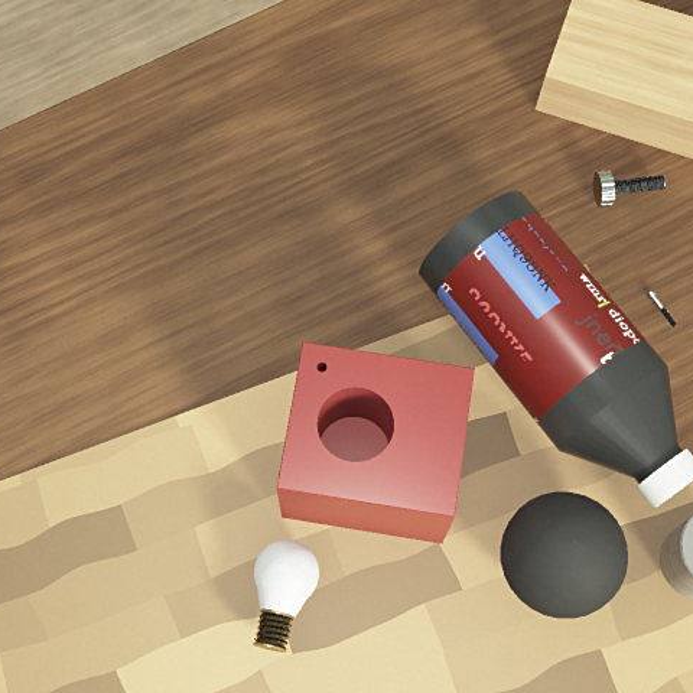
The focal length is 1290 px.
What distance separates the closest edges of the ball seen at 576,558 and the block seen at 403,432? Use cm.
2.6cm

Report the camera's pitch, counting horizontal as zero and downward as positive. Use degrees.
72°

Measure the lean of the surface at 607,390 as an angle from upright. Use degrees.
76°

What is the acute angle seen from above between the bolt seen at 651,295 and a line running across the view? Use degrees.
58°

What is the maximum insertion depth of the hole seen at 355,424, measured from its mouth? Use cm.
5.1cm

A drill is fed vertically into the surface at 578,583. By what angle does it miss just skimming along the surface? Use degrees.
54°

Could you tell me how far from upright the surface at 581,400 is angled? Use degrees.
55°

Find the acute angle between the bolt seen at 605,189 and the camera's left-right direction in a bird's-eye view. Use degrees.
7°

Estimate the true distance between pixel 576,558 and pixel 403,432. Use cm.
9.5cm

